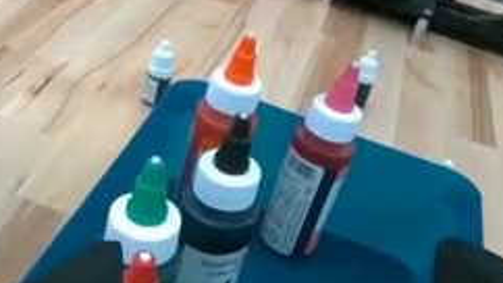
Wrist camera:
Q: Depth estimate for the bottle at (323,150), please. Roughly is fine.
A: 35 centimeters
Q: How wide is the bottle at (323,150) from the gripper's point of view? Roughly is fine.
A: 3 centimeters
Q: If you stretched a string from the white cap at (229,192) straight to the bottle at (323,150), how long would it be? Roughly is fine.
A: 9 centimeters
